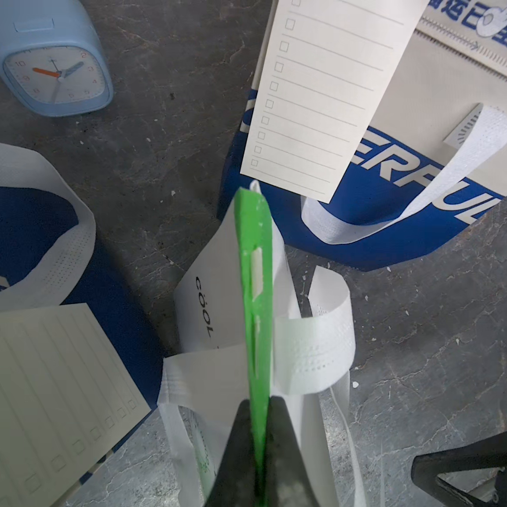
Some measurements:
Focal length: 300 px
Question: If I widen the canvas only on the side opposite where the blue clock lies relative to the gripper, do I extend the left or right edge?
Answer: right

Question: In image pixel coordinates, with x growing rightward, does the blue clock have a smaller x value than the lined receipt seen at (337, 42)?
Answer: yes

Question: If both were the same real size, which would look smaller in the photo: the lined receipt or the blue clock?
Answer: the blue clock

